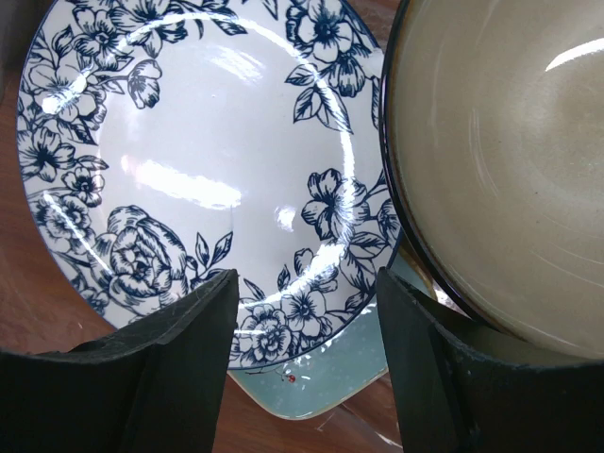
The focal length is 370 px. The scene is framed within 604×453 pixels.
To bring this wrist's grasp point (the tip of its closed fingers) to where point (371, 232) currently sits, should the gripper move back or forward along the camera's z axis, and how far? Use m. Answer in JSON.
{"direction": "forward", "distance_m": 0.029}

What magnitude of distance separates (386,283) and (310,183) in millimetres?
76

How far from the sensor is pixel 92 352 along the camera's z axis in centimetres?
6.7

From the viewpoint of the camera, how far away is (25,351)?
32.2 cm

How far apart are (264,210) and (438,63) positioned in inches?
4.75

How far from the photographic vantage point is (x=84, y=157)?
0.704 ft

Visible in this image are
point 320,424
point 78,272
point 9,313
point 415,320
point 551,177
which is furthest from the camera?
point 9,313

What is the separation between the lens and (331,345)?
0.756ft

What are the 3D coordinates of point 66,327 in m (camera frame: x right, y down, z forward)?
(-0.201, 0.079, 0.304)

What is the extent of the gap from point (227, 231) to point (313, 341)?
75 millimetres

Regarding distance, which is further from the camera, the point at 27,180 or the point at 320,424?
the point at 320,424

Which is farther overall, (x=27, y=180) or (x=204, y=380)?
(x=27, y=180)

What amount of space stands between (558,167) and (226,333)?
0.408 feet

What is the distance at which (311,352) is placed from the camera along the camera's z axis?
0.774 feet

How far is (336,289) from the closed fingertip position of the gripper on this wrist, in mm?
45

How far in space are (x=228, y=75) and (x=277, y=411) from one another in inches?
7.82

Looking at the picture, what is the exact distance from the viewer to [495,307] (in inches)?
3.94

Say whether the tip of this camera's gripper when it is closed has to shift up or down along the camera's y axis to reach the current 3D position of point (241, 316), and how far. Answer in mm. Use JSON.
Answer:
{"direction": "down", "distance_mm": 31}

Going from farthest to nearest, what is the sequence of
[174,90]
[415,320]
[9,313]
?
[9,313] > [174,90] > [415,320]

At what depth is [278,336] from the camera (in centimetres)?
20.4

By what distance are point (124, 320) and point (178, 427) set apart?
0.536ft

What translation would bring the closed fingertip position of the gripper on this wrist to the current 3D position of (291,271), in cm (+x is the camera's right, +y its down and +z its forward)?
(-0.8, 0.3, 5.2)

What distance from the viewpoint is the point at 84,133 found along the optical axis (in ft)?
0.69

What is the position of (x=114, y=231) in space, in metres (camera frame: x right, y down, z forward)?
(-0.118, 0.000, 0.224)

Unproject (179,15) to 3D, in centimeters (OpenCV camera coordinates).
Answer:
(-6.3, -10.6, 17.9)

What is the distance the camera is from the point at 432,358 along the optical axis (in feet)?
0.27

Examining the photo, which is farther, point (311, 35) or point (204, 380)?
point (311, 35)
